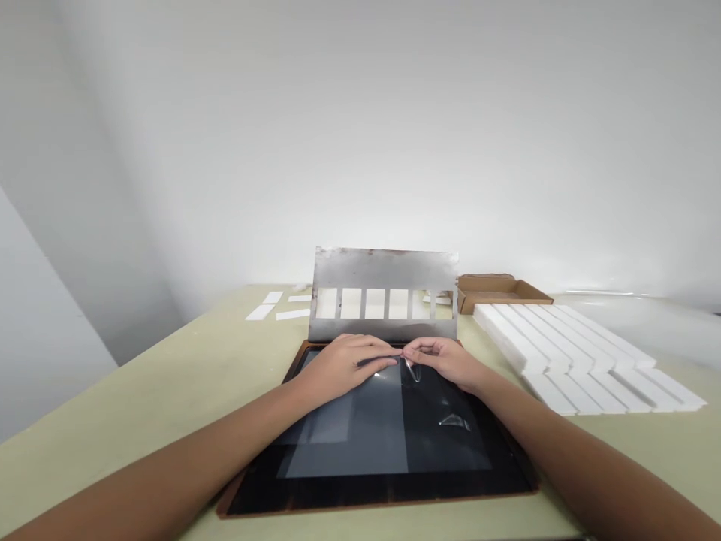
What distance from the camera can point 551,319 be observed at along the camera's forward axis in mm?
480

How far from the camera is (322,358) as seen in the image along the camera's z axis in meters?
0.333

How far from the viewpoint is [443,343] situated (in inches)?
14.06

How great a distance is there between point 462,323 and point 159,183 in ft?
3.040

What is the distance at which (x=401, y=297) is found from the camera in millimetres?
468

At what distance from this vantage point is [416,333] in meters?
0.458

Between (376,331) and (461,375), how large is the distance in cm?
19.1

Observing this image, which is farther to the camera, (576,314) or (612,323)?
(612,323)

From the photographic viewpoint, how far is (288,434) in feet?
1.000

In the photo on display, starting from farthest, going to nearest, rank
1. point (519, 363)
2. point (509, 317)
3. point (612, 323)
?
point (612, 323) > point (509, 317) > point (519, 363)

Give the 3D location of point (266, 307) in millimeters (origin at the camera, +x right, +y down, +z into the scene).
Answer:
(-231, 122, 646)

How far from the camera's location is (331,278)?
1.573ft

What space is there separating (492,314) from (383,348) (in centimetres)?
31.9

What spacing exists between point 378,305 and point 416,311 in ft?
0.248

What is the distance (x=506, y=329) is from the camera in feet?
1.471

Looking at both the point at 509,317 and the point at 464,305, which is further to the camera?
the point at 464,305

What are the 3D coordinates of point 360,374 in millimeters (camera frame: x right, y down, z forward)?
(0, 188, 329)

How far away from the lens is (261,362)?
435 millimetres

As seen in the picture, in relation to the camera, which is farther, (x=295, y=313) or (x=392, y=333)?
(x=295, y=313)

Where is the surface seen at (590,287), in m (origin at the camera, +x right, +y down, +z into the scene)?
(0.794, 0.078, 0.703)

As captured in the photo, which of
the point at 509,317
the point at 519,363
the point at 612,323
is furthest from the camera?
the point at 612,323

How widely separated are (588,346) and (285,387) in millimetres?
527

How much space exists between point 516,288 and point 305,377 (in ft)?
2.330
